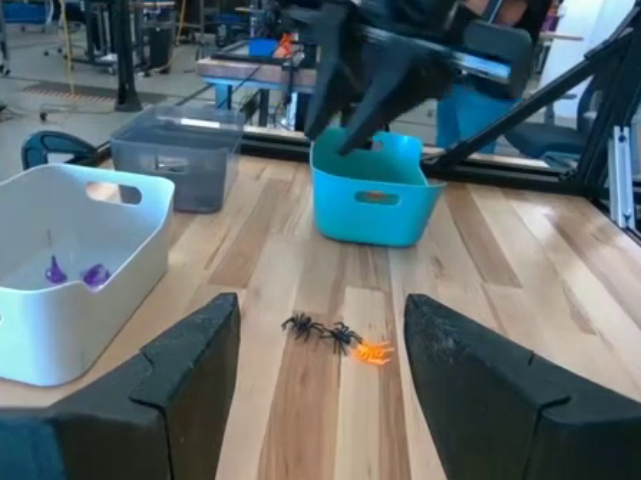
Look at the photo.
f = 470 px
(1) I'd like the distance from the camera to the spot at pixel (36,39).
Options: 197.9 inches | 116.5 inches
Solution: 197.9 inches
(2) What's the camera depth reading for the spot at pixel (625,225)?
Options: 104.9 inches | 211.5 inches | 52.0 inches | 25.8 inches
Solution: 25.8 inches
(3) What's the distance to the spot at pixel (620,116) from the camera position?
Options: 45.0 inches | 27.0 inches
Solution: 27.0 inches
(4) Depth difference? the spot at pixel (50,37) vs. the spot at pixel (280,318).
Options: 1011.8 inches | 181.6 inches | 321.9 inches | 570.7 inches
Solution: 181.6 inches
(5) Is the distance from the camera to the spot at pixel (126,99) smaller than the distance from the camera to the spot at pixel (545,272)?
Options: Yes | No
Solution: No
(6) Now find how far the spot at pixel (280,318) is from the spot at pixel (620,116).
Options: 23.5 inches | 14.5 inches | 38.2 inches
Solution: 23.5 inches
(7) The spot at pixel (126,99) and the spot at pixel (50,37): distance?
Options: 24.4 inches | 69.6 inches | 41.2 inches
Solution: 69.6 inches
